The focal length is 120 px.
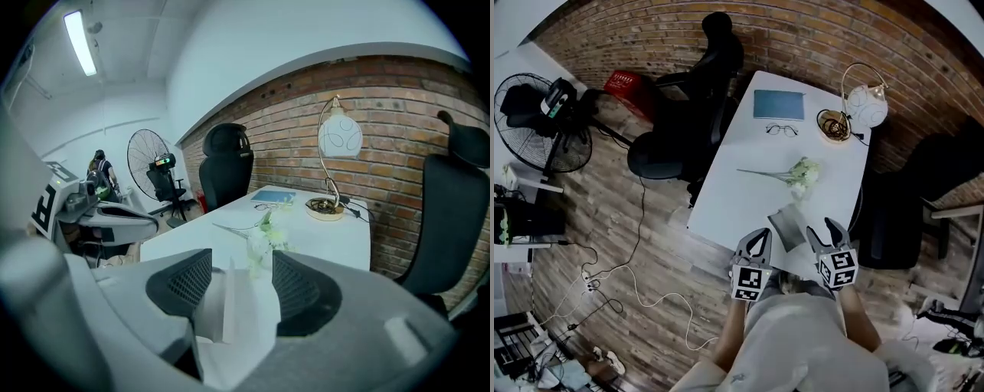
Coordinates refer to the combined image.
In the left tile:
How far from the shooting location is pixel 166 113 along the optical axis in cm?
205.7

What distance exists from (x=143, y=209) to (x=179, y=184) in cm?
105.5

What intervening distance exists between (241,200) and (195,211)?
1.969 m

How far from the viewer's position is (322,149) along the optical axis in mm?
304

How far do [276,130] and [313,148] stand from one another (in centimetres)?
26.9

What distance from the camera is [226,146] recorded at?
599 millimetres

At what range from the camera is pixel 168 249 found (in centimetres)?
34.2

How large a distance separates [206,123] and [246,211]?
1298mm

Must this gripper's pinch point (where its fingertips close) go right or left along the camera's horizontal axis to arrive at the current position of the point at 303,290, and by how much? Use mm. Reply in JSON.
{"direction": "right", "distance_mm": 45}

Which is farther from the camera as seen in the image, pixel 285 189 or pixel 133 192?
pixel 133 192

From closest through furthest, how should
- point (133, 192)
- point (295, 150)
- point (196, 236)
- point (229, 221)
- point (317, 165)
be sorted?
point (196, 236)
point (229, 221)
point (317, 165)
point (295, 150)
point (133, 192)

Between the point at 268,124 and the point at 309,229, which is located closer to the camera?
the point at 309,229

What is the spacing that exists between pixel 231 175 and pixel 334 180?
0.564 metres

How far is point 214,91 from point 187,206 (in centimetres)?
237.6

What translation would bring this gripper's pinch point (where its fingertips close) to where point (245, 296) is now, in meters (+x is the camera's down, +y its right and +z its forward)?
(0.151, 0.013, 0.083)

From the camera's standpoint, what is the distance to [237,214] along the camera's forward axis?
1.680 feet

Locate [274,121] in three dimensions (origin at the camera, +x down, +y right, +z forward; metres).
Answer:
(-0.481, 0.209, 0.675)

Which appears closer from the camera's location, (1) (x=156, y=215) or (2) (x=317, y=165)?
(2) (x=317, y=165)

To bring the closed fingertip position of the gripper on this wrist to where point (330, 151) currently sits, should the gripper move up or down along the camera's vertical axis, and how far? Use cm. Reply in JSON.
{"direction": "up", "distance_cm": 17.8}

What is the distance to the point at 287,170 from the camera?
0.729 metres

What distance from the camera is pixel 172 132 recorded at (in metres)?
2.052

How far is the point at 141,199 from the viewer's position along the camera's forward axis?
215.1 centimetres

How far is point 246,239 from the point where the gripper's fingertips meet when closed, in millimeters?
263

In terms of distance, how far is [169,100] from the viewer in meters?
1.761

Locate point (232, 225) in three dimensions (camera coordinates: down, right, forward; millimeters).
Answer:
(117, -36, 435)

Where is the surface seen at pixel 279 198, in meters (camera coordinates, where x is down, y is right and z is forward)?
(0.020, 0.192, 0.584)

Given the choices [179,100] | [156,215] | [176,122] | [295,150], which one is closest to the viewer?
[295,150]
